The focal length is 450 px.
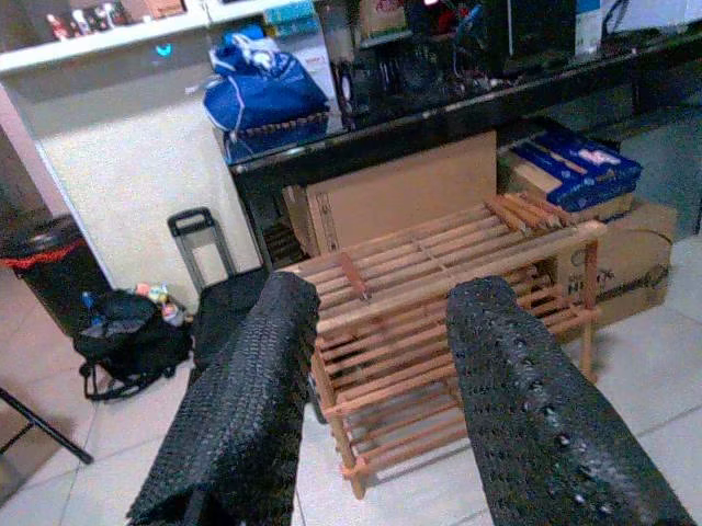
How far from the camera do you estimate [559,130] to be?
1.118 metres

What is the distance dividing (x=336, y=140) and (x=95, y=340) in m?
1.022

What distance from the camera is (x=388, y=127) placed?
2.874 feet

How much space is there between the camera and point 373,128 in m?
0.872

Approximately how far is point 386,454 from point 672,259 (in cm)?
100.8

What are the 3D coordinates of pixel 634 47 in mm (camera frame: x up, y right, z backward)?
(456, 621, -954)

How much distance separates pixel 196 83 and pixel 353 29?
51.5 centimetres

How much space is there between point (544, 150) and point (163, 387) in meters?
1.254

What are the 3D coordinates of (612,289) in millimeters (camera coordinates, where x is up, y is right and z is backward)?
(-81, 647, -1077)

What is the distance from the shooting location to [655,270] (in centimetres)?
108.6

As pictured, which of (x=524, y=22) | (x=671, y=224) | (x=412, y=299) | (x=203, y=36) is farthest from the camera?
(x=203, y=36)

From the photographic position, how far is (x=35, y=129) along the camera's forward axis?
4.208ft

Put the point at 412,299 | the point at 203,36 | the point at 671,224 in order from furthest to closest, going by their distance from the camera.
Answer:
1. the point at 203,36
2. the point at 671,224
3. the point at 412,299

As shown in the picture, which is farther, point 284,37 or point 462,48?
point 284,37

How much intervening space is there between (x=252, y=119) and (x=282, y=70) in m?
0.155

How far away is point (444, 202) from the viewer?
0.988 metres

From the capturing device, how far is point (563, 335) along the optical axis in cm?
105.7

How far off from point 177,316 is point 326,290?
838mm

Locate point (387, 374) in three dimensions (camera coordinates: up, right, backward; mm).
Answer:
(-235, 76, -881)

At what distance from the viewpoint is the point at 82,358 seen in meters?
1.566

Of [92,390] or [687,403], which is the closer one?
[687,403]

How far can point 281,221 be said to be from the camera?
897 mm
